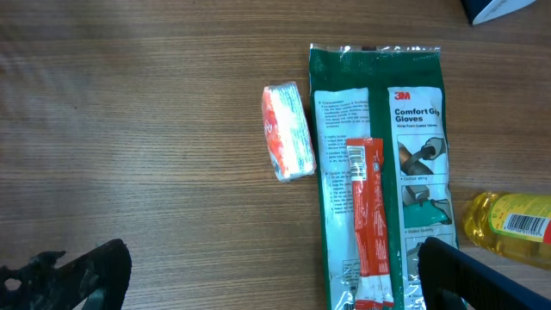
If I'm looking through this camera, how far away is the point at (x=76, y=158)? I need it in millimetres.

242

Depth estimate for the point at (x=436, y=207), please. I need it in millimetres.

256

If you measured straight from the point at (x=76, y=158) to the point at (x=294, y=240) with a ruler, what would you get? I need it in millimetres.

206

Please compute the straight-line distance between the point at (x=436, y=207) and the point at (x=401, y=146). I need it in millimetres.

65

